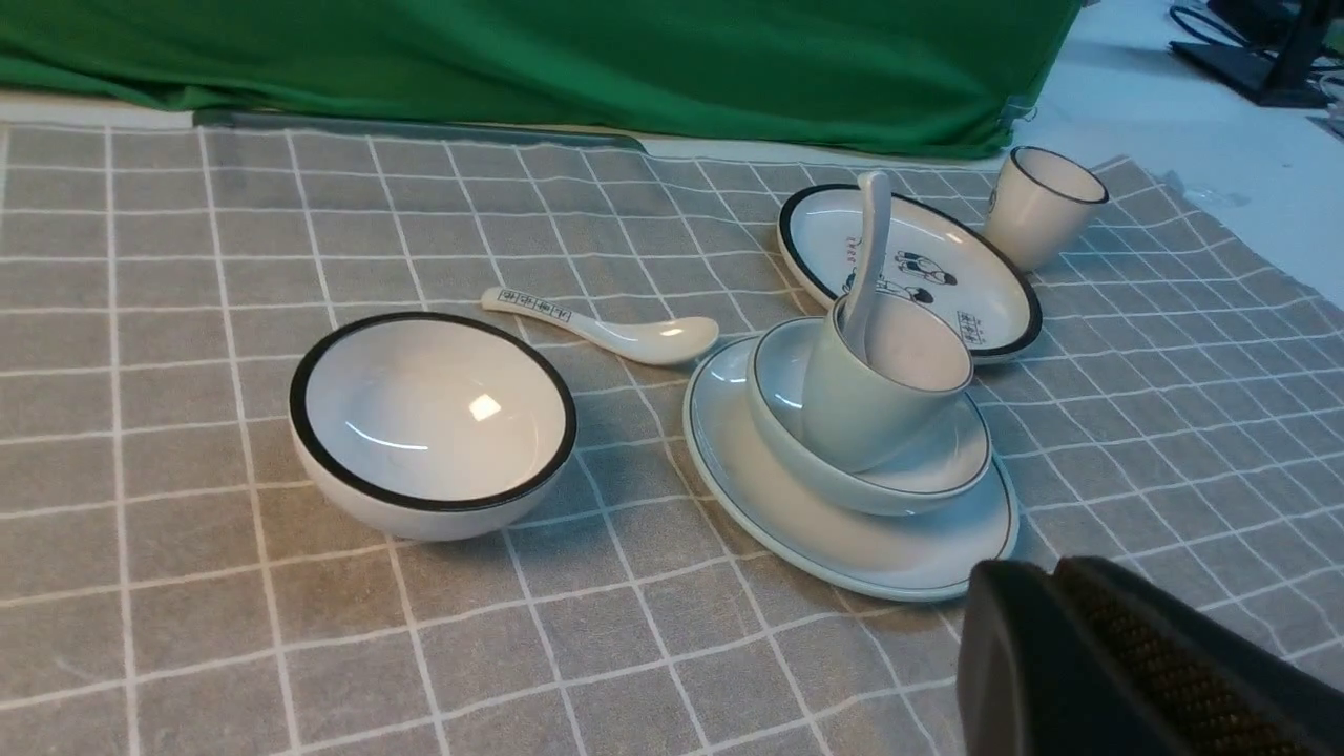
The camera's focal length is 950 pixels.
Question: How far is the spoon @ column 669, row 342 from me, looking through this camera (cm)? Digits only.
Answer: 51.6

Question: Let's figure out how wide the bowl @ column 432, row 402 is. Give it in cm. Digits only.
Answer: 11.0

Question: From this photo, how wide is the cup @ column 1047, row 195 (cm)? Digits only.
Answer: 7.2

Question: Of the bowl @ column 432, row 402 and the cup @ column 1047, row 195, which has the smaller depth?
Answer: bowl

